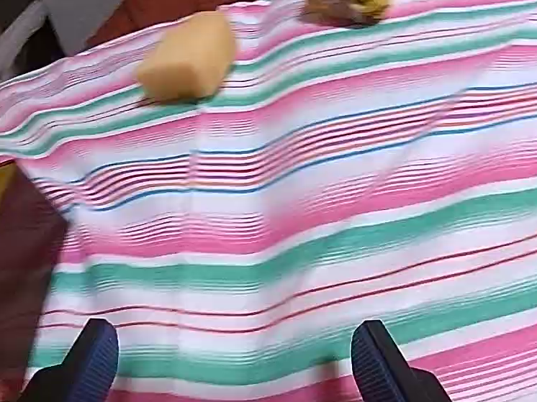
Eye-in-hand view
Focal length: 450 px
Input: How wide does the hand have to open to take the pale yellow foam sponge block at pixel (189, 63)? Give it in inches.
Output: 2.9 in
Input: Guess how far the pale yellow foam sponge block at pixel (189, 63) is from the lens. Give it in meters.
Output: 0.263 m
